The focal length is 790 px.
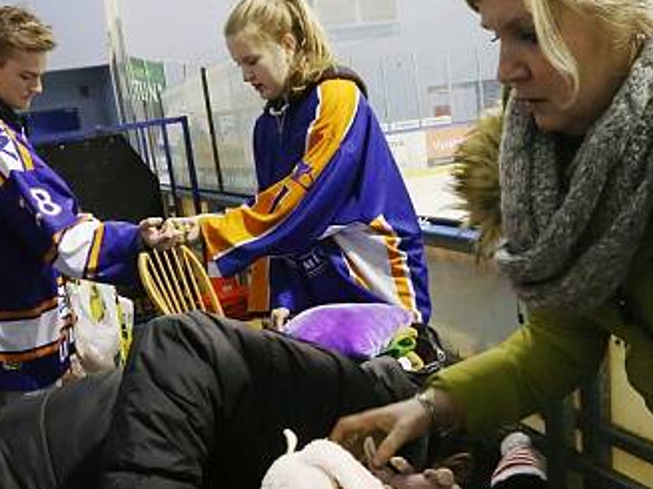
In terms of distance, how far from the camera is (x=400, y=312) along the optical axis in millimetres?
1598

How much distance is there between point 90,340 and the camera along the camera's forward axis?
2.25m

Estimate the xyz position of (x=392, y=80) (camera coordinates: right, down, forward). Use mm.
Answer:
(701, -1822, 9231)

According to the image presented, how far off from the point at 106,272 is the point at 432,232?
99cm

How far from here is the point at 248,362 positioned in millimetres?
870

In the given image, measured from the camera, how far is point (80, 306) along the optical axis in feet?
7.91

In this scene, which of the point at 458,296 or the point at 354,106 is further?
the point at 458,296

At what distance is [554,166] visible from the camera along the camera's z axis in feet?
2.94

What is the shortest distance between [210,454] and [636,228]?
51 centimetres

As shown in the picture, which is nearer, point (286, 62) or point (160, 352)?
point (160, 352)

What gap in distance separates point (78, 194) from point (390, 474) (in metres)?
3.96

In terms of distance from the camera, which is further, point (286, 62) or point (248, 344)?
point (286, 62)

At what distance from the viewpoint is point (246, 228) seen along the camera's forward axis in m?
1.92

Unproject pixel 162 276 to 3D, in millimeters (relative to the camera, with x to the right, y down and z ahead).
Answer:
(-464, 92, 2164)

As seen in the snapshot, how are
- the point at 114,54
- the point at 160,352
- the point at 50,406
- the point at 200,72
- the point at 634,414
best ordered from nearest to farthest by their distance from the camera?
the point at 160,352 < the point at 50,406 < the point at 634,414 < the point at 200,72 < the point at 114,54

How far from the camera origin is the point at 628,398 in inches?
71.7

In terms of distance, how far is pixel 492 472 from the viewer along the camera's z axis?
1.02 m

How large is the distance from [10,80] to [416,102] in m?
7.66

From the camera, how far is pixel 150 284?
1975 mm

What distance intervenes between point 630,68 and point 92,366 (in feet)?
5.59

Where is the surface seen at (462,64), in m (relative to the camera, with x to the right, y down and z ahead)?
(1.51, -2.03, 9.49)

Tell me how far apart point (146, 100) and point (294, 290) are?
6727 millimetres

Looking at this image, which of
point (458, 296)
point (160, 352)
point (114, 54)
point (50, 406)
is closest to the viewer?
point (160, 352)
